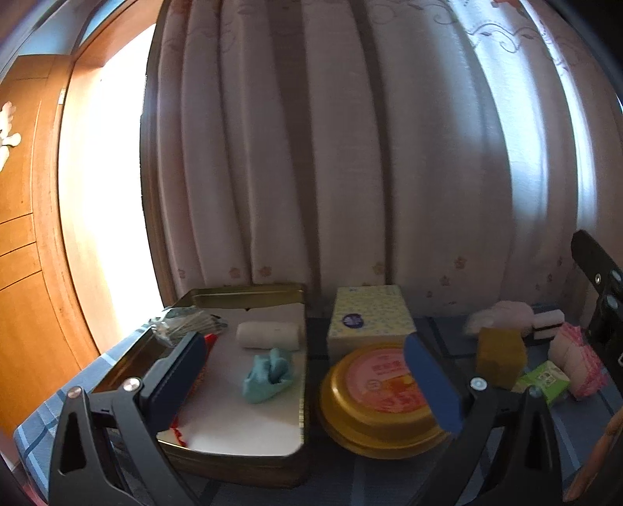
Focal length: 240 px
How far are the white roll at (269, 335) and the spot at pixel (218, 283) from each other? 16 cm
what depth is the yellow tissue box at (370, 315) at 25 cm
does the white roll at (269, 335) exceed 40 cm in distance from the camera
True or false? False
